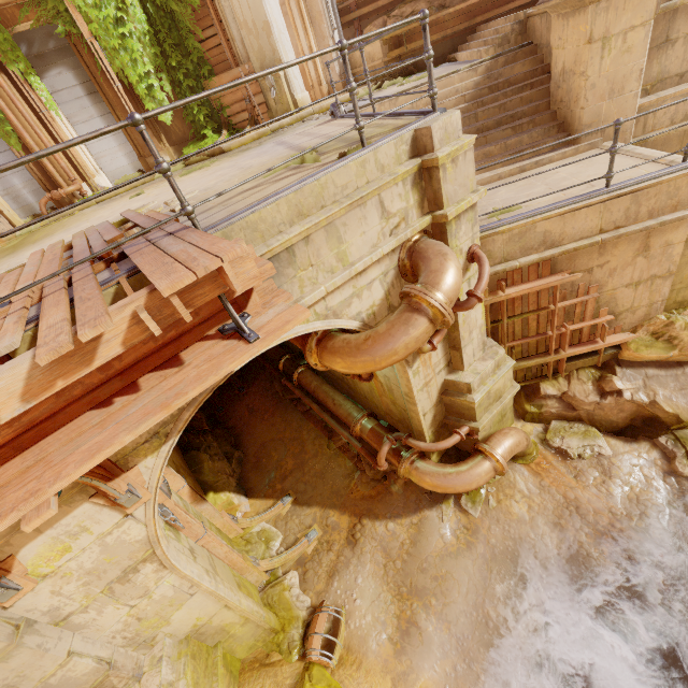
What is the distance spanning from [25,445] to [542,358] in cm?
798

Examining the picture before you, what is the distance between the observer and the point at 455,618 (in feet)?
19.0

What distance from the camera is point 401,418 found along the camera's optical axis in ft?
23.6

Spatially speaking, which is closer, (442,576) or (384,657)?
(384,657)

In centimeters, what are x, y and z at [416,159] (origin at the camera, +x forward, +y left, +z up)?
(420, -89, 225)

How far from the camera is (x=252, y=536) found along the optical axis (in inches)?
296

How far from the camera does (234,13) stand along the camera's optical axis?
966 cm

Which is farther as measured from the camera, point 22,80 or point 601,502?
point 22,80

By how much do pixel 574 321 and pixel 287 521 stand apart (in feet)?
24.6

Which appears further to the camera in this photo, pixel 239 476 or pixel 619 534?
pixel 239 476

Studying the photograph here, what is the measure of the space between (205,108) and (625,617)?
16.0 m

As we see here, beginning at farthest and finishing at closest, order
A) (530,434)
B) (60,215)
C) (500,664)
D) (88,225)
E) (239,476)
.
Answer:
1. (60,215)
2. (239,476)
3. (530,434)
4. (88,225)
5. (500,664)

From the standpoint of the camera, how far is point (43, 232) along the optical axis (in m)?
8.27

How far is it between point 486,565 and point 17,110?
1588cm

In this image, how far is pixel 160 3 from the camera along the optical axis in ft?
32.1

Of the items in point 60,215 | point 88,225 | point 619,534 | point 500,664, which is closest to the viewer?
point 500,664

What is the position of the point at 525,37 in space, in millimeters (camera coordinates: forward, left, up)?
(8250, -4344, 7361)

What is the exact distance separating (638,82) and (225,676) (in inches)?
479

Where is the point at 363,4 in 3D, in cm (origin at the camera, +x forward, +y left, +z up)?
(1253, -72, 1236)

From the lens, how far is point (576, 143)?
275 inches

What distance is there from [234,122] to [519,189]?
971cm

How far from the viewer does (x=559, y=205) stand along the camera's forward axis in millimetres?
5469

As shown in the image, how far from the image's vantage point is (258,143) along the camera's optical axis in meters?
9.07
